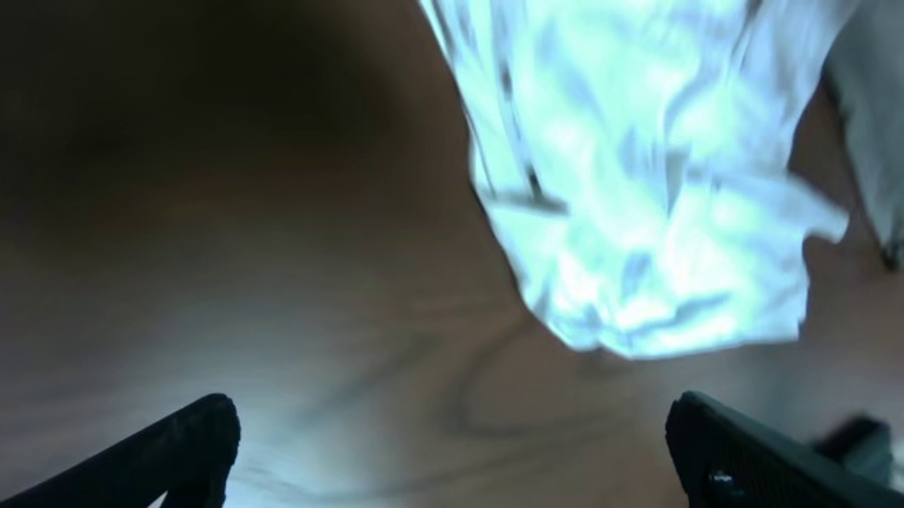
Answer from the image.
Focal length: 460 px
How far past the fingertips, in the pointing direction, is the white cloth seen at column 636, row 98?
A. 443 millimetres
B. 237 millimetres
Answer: B
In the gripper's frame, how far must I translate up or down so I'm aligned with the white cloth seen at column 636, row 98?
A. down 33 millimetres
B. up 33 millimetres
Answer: B
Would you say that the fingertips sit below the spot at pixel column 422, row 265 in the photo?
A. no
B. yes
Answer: B
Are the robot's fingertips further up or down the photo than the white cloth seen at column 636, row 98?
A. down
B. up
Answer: A
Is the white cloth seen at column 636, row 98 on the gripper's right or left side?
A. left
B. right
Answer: B
